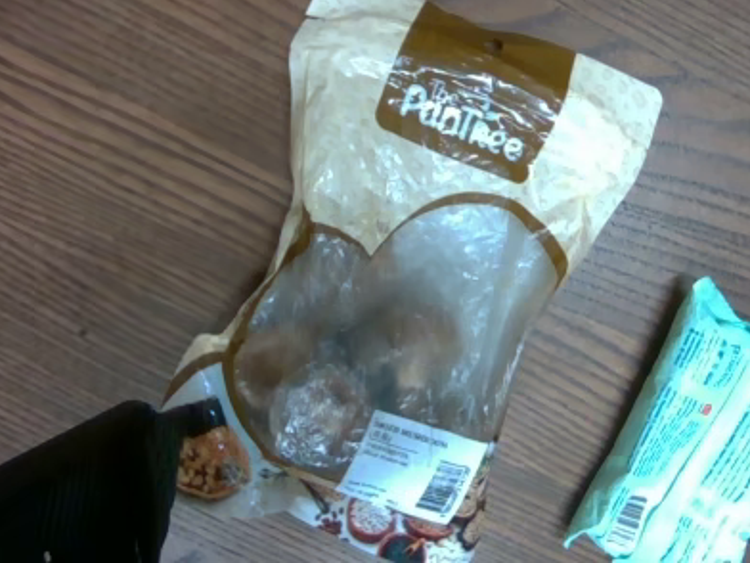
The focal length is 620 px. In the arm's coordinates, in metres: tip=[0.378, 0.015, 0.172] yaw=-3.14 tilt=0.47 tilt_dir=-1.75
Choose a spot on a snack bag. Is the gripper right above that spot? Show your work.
Snack bag: at (473, 133)
Going straight down, the gripper lands at: (427, 308)
Gap right in the picture ≈ 0.018 m
Gap up in the picture ≈ 0.070 m
Picture right, in the arm's axes = (cos(yaw), sin(yaw)) = (cos(-3.14), sin(-3.14)) = (-1.000, -0.002)
Picture up, in the arm's axes = (-sin(yaw), cos(yaw)) = (0.002, -1.000)
Move = gap right × picture right + gap up × picture up = 0.018 × (-1.000, -0.002) + 0.070 × (0.002, -1.000) = (-0.018, -0.070) m
Goal = tip + move = (0.378, 0.015) + (-0.018, -0.070) = (0.360, -0.055) m
Length of the move = √((-0.018)² + (-0.070)²) = 0.072 m
Lined up (within 0.02 m)? 0.072 ≥ 0.02, so no
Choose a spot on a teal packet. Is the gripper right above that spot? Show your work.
Teal packet: at (674, 508)
Going straight down, the gripper lands at: (427, 308)
Gap right in the picture ≈ 0.106 m
Gap up in the picture ≈ -0.086 m
Picture right, in the arm's axes = (cos(yaw), sin(yaw)) = (cos(-3.14), sin(-3.14)) = (-1.000, -0.002)
Picture up, in the arm's axes = (-sin(yaw), cos(yaw)) = (0.002, -1.000)
Move = gap right × picture right + gap up × picture up = 0.106 × (-1.000, -0.002) + (-0.086) × (0.002, -1.000) = (-0.106, 0.086) m
Goal = tip + move = (0.378, 0.015) + (-0.106, 0.086) = (0.272, 0.101) m
Length of the move = √((-0.106)² + 0.086²) = 0.136 m
Lined up (within 0.02 m)? 0.136 ≥ 0.02, so no
